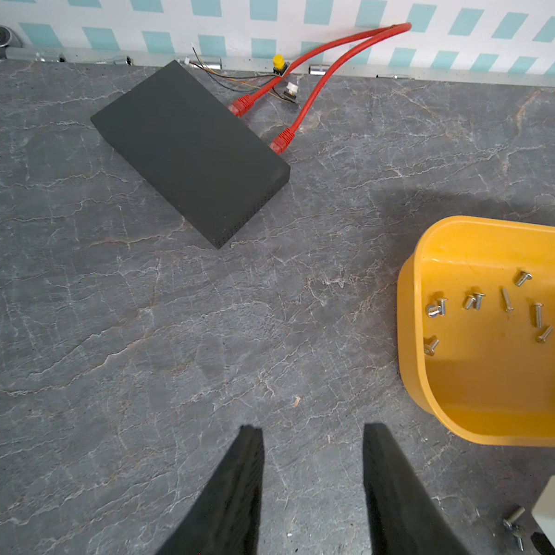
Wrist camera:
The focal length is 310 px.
1. How much space is there between your fingertips and the black box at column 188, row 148?
(A) 27 cm
(B) 13 cm
(C) 6 cm
A
